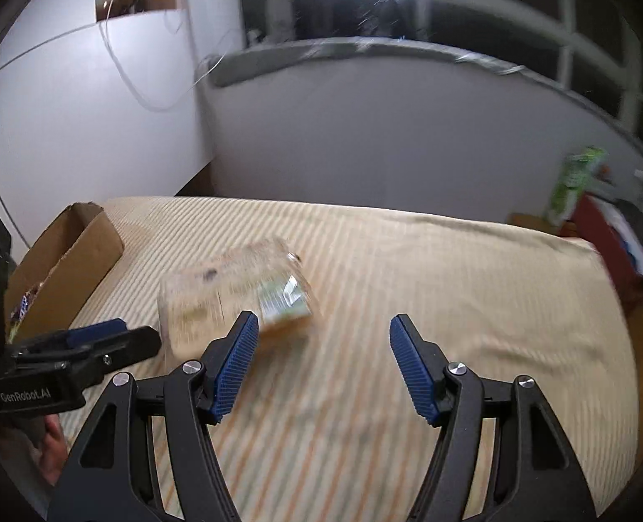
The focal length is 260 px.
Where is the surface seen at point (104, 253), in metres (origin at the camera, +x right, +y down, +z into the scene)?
(-0.250, -0.006, 0.217)

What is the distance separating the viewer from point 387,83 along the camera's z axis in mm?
474

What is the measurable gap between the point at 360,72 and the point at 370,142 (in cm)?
18.7

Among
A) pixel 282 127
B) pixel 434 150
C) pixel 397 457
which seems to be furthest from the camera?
pixel 282 127

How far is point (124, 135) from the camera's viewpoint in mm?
379

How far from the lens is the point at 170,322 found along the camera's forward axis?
152mm

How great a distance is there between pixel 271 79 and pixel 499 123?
0.588 meters

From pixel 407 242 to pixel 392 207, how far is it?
0.542 meters

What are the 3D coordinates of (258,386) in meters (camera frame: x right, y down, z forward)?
(-0.041, 0.083, 0.150)

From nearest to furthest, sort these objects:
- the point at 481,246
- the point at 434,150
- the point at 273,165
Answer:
the point at 481,246
the point at 434,150
the point at 273,165

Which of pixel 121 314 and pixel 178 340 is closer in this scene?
pixel 178 340

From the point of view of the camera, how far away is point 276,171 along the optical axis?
2.395 ft

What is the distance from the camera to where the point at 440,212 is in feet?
2.297

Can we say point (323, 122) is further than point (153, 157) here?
Yes

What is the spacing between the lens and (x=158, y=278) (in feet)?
0.712

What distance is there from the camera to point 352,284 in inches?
7.92

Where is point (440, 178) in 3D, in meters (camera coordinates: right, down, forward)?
(0.325, -0.223, 0.622)

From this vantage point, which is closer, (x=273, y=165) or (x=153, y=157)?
(x=153, y=157)

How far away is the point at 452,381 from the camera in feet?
0.223

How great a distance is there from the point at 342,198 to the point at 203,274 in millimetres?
625

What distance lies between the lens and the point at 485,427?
0.369 ft

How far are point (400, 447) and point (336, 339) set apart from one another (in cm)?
8.6

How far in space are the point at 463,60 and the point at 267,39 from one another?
799 mm
